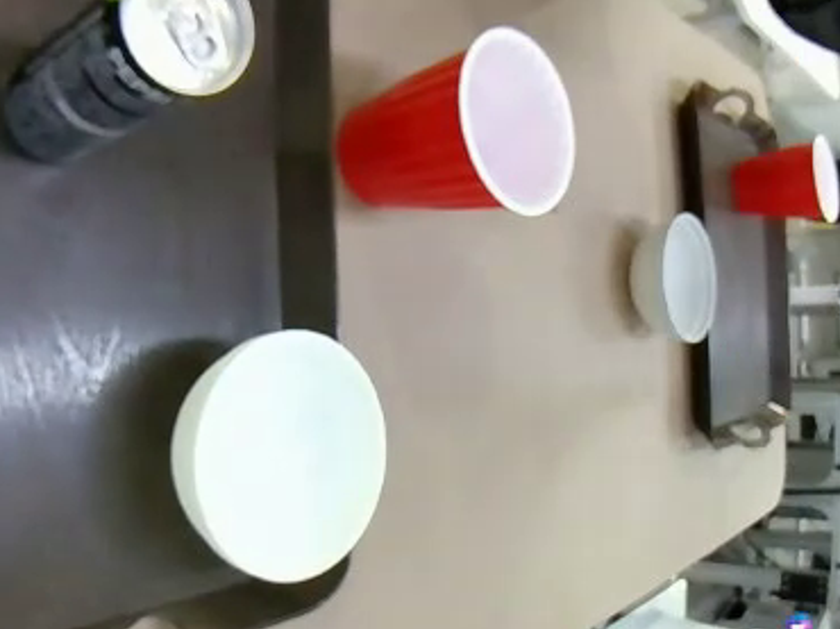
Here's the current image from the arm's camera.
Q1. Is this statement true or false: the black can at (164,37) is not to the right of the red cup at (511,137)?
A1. True

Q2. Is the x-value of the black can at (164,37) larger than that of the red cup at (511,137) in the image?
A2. No

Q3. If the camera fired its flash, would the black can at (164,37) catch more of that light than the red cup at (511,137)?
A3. Yes

